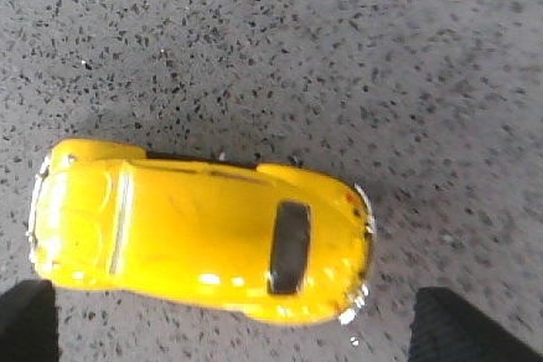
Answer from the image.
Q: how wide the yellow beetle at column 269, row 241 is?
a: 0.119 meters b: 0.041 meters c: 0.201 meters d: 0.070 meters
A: b
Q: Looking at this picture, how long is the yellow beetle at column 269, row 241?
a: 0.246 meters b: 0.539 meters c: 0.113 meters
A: c
